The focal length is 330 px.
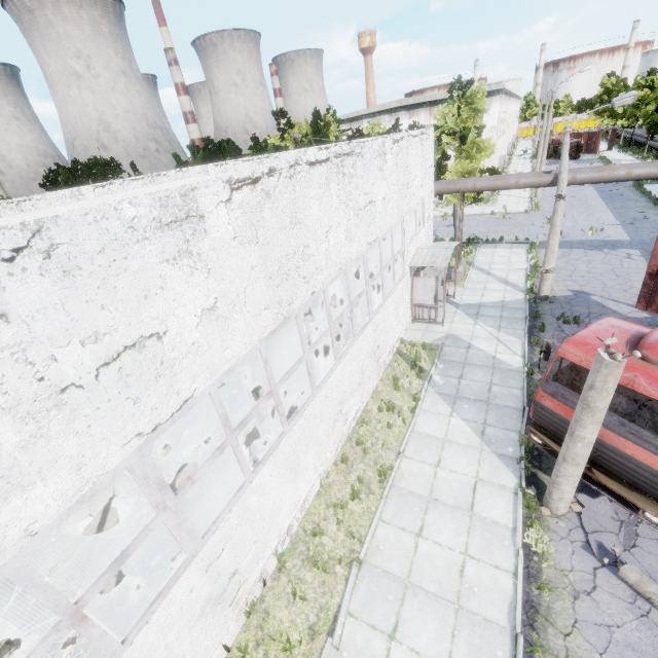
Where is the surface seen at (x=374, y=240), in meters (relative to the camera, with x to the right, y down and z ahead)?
(1.47, -2.86, 10.59)

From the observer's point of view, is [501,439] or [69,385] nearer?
[69,385]

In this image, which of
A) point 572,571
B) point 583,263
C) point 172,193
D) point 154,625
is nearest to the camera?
point 172,193

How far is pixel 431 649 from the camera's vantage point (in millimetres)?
6000

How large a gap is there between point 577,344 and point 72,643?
40.2 feet

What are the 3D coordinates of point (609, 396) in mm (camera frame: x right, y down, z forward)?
(4677, 1124, 5492)

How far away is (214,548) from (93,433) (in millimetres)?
3357

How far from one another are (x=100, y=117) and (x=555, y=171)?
101 metres

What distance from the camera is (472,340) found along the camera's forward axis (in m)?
14.0

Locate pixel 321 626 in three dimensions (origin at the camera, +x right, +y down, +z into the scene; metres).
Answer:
(-0.15, 5.89, 6.51)

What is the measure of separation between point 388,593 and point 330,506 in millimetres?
2310

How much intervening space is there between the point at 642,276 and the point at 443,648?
760 inches

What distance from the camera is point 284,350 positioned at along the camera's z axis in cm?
1538

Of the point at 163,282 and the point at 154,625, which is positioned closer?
the point at 163,282

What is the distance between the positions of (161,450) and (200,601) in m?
6.48

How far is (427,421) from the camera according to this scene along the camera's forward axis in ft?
34.6

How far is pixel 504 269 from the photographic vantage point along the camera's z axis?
64.5 ft

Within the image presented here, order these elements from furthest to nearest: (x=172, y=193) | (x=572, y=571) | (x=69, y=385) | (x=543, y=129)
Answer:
(x=543, y=129), (x=572, y=571), (x=172, y=193), (x=69, y=385)

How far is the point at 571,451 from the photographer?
645cm

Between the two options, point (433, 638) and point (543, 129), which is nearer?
point (433, 638)

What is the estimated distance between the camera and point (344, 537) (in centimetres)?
790

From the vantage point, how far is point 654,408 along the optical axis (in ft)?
23.9

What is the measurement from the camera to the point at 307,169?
270 inches
